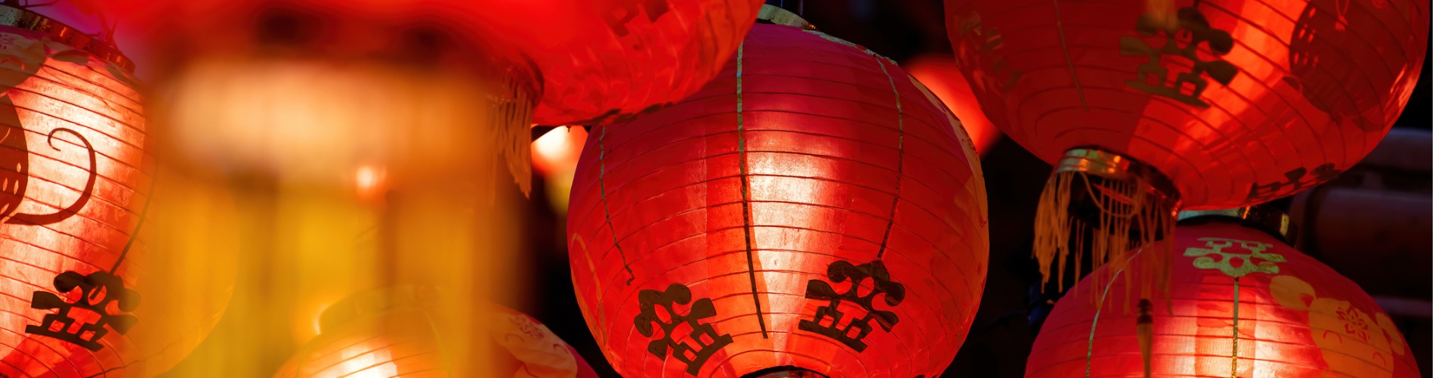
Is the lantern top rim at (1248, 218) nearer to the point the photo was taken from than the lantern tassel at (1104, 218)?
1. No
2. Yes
1
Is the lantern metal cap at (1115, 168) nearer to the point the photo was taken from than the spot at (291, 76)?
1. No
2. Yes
1
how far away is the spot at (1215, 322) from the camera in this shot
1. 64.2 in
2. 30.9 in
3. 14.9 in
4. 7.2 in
1
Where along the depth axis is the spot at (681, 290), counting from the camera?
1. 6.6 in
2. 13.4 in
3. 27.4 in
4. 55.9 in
4
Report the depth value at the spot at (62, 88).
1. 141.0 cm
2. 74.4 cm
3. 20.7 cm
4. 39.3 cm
1
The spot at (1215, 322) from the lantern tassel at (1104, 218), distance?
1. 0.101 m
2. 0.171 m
2
